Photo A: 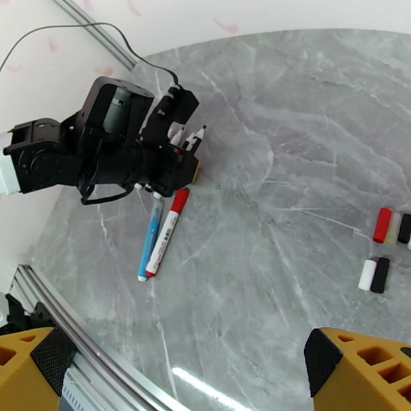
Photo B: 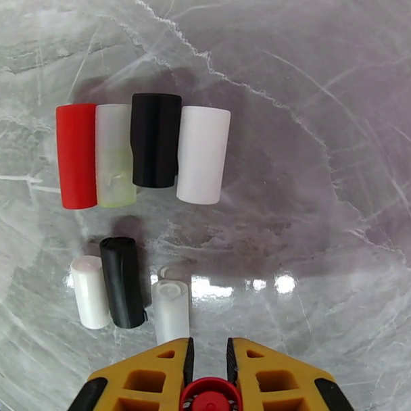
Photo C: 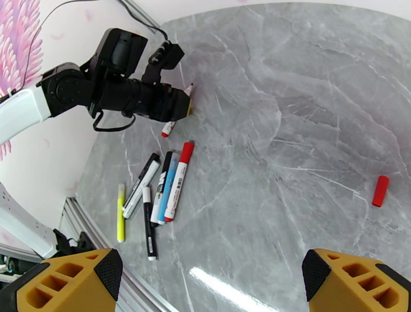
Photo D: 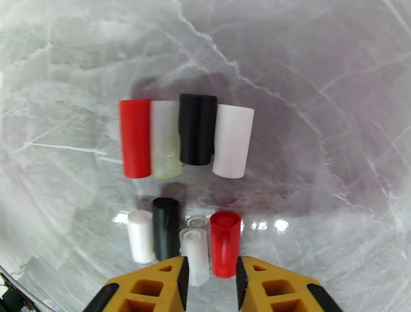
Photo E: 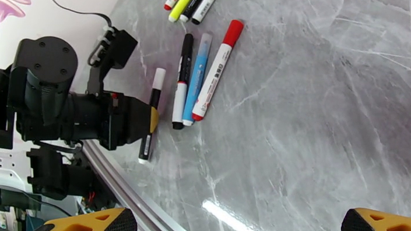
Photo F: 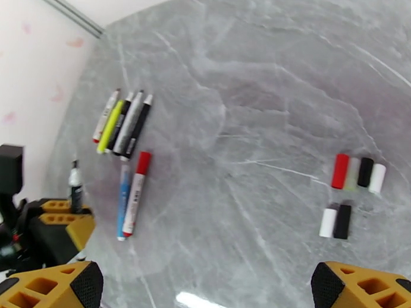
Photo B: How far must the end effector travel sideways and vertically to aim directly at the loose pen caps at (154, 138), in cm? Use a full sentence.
The end effector points straight at the loose pen caps at (154, 138) after shifting 2.0 centimetres to the left and 6.3 centimetres up.
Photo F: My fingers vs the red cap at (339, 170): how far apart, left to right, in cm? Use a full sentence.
Centering the tool tip on the red cap at (339, 170) calls for a sideways translation of 14.7 centimetres to the right.
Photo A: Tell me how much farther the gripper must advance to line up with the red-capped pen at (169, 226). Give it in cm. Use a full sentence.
The along-axis distance from the fingertips to the red-capped pen at (169, 226) works out to 32.0 centimetres.
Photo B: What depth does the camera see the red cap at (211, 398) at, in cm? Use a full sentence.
Looking through the camera, the red cap at (211, 398) is about 5.9 centimetres away.
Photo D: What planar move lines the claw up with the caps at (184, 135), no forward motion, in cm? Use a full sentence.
The sideways and vertical offset from the gripper's axis to the caps at (184, 135) is 1.3 centimetres to the left and 4.9 centimetres up.
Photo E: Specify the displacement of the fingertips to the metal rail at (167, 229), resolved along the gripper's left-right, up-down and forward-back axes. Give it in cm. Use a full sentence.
The TCP reaches the metal rail at (167, 229) after a tool-frame translation of 10.2 centimetres to the left, 21.5 centimetres down and 13.5 centimetres forward.
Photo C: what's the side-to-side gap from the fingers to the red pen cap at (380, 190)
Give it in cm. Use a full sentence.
The sideways correction needed to align the end effector with the red pen cap at (380, 190) is 21.0 centimetres to the right.
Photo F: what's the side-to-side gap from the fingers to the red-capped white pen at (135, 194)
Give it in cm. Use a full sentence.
Compared with the fingertips, the red-capped white pen at (135, 194) sits off to the side by 11.7 centimetres to the left.
